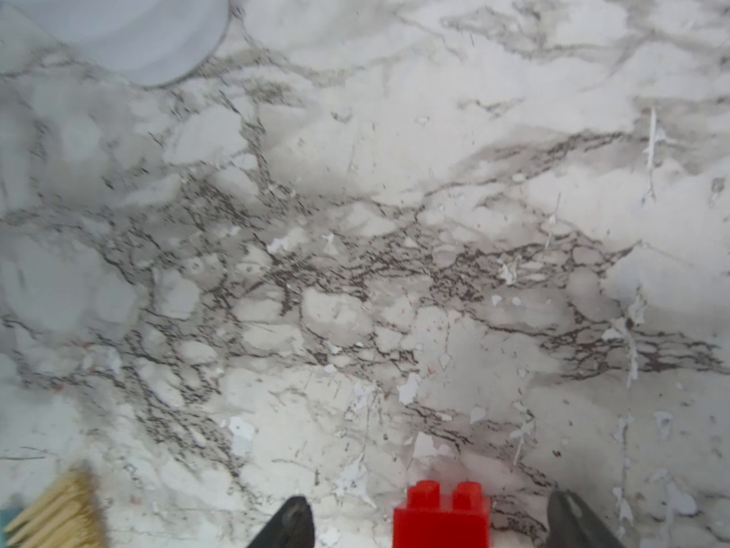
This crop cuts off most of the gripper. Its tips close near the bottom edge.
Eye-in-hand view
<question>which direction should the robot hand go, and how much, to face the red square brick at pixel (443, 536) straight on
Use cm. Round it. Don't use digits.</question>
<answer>one centimetre right / three centimetres down</answer>
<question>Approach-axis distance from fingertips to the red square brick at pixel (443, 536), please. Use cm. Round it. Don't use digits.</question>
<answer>two centimetres</answer>
